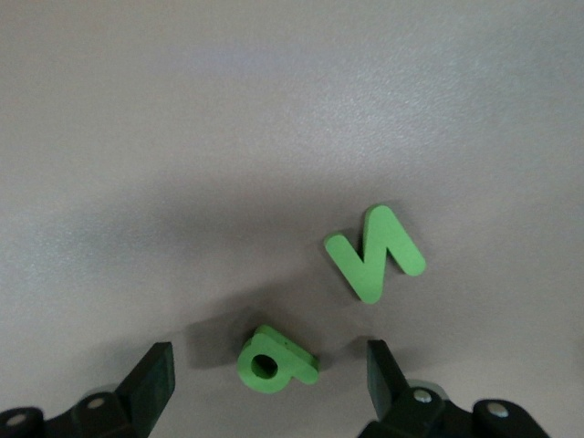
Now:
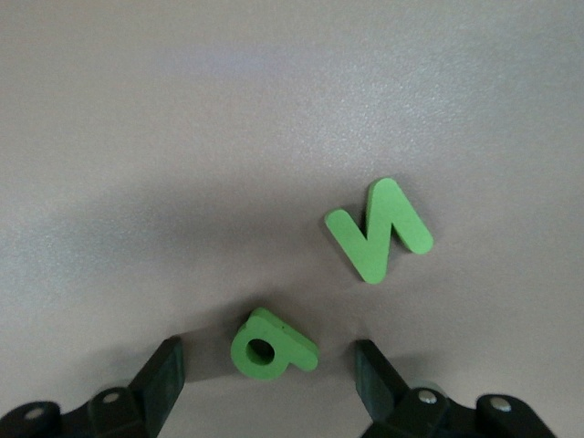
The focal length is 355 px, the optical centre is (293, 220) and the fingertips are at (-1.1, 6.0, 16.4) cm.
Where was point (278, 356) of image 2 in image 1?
[281, 370]
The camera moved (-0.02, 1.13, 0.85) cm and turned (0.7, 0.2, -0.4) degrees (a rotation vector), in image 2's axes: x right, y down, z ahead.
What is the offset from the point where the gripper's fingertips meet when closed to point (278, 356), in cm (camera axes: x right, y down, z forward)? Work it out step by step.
Match in image 1: (281, 370)
Lens distortion: small
Corrected for the turn = (281, 370) rotated by (-0.7, -0.2, 0.4) degrees = (279, 375)
Disparity in y = 375 − 356 = 19 px
Pixels from centre = 375 − 220 = 155 px
Depth = (focal length × move down − pixels from centre × move ahead) ÷ disparity = (355 × 1.13 − 155 × 0.85) ÷ 19 = (401.15 − 131.75) ÷ 19 = 269.4 ÷ 19 = 14.2 cm
Right of the camera = (x − centre x) × depth ÷ focal length = (278 − 293) × 14.2 ÷ 355 = -0.6 cm
Down from the camera = (y − centre y) × depth ÷ focal length = (356 − 220) × 14.2 ÷ 355 = 5.4 cm
Offset = (right, down, depth) − fingertips = (-0.6, 5.4, 14.2) − (-1.1, 6.0, 16.4) = (0.5, -0.6, -2.2) cm
Between the fingers? yes
